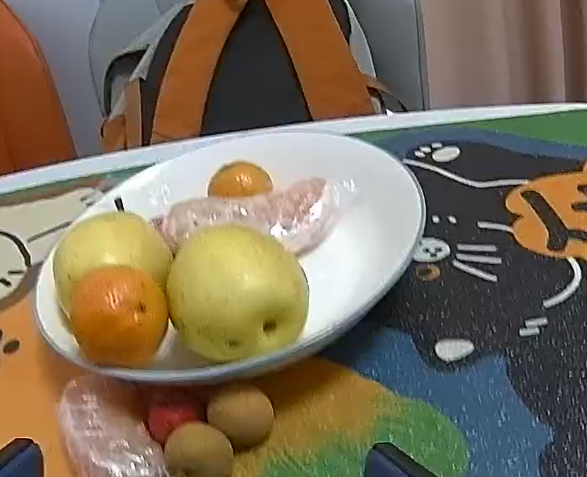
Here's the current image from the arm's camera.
which is deeper the spot at (x=447, y=383) or the spot at (x=151, y=36) Answer: I think the spot at (x=151, y=36).
How far is the spot at (x=530, y=138) from me, looking through this camera (inches)? Answer: It's about 16.1 in away.
closer to camera: the spot at (x=358, y=30) or the spot at (x=42, y=42)? Answer: The spot at (x=358, y=30).
Looking at this photo, is the spot at (x=326, y=10) farther from the camera than the spot at (x=36, y=346)? (yes/no) Answer: yes
In three-dimensional space, how far apart are the spot at (x=326, y=10) and the spot at (x=36, y=346) (inches)? Answer: About 20.5 in.
